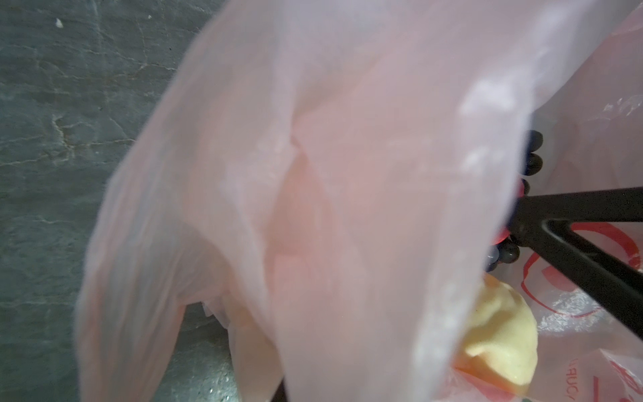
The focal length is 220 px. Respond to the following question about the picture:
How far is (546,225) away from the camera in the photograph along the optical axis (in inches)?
3.57

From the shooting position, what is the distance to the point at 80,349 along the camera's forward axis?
0.315 ft

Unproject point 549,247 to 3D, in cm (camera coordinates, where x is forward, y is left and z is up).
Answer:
(8.8, -8.9, -2.0)

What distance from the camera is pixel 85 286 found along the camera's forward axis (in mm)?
101

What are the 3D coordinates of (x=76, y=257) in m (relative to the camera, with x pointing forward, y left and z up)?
(0.101, 0.110, -0.028)

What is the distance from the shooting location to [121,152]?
0.116 m

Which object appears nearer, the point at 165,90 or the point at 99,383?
the point at 99,383

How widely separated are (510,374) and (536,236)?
0.247ft

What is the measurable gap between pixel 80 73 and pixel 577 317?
33.1 cm

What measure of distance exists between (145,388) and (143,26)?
0.180m

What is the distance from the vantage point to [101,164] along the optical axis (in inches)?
4.40

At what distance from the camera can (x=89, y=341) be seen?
97 mm

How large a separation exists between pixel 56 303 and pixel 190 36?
0.148 meters

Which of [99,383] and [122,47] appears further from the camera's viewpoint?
[122,47]

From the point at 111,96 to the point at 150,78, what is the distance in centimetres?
2.1

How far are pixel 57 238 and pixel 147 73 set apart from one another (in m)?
0.090

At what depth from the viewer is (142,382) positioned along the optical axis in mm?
101

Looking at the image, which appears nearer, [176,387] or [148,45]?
[176,387]

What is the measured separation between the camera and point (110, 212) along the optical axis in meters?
0.109

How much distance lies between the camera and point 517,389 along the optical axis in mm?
116

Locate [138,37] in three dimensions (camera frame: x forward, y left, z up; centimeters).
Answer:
(13.0, 10.7, 8.4)
